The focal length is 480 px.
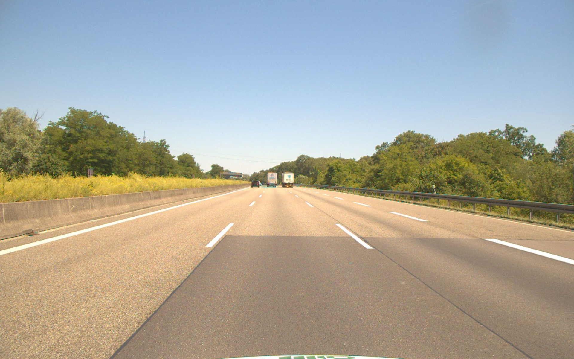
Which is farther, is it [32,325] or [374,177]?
[374,177]

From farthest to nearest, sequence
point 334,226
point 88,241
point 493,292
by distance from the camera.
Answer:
point 334,226 > point 88,241 > point 493,292

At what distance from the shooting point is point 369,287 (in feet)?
22.7

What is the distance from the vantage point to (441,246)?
1160 cm

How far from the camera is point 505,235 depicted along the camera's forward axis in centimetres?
1432

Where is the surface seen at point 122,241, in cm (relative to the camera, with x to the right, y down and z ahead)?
(-411, 150, 1170)

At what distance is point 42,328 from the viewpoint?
4.91m

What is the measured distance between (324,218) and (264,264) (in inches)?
430

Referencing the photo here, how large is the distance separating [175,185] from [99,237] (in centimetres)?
2234

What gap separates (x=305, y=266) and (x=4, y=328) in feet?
15.9

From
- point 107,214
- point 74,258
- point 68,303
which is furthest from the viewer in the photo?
point 107,214

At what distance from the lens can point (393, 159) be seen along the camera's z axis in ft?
187

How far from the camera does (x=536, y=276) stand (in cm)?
807

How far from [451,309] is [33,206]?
40.1ft

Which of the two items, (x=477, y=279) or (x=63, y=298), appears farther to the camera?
(x=477, y=279)

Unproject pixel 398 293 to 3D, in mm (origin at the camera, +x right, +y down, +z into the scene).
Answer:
(1478, 1543, 6690)

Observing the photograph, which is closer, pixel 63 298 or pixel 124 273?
pixel 63 298

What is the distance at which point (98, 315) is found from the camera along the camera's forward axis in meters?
5.42

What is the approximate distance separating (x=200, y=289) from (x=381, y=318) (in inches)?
104

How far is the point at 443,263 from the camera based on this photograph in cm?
913

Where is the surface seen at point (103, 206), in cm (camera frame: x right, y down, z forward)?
(-752, 114, 1931)

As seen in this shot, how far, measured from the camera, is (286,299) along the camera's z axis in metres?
6.15

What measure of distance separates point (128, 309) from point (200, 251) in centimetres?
483
